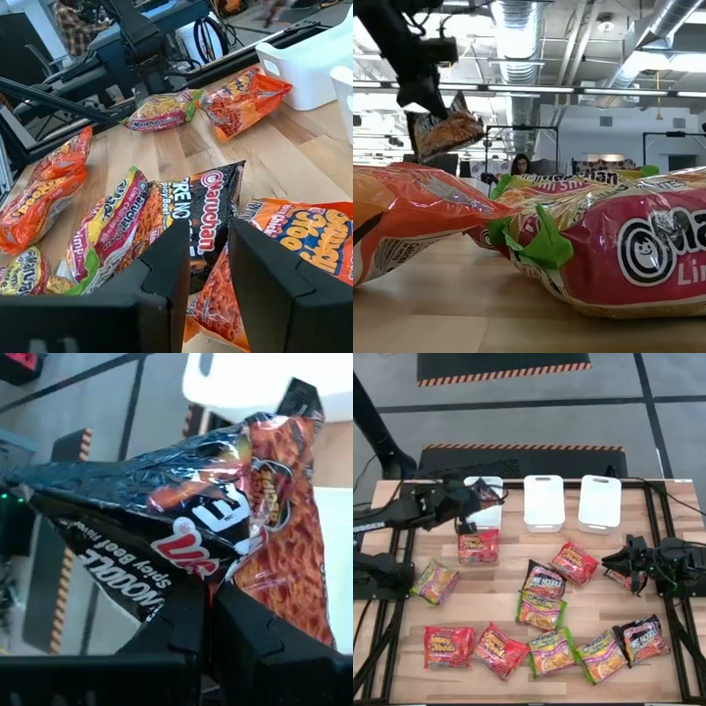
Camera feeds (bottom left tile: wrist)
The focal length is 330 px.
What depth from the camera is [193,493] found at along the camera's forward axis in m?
0.09

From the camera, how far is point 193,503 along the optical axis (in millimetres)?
92

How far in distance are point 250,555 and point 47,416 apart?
3.21 metres

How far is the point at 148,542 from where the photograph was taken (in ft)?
0.30

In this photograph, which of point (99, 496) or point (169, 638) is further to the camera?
point (99, 496)

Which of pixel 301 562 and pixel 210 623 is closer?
pixel 210 623

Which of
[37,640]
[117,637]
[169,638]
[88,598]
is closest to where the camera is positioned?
[169,638]

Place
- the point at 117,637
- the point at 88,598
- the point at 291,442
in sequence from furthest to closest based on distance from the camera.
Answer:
the point at 88,598
the point at 117,637
the point at 291,442

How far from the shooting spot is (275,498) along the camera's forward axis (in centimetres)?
11.5

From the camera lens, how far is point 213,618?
9.0 cm

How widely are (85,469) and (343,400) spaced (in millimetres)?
272

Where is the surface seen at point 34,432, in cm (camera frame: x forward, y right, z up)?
(307.3, -134.0, 91.0)

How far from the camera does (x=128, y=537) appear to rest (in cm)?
9.3

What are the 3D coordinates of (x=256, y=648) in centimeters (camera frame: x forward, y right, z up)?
(6.1, 1.5, -2.2)

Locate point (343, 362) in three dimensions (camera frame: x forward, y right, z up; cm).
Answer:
(29.1, 14.8, 14.8)

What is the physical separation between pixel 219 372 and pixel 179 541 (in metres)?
0.29

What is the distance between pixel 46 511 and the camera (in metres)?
0.09

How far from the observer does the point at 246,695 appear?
6.6cm

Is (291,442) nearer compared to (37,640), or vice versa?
(291,442)

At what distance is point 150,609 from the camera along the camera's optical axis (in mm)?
105

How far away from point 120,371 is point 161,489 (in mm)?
2393

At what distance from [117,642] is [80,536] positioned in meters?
1.76

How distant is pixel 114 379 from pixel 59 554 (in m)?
1.26
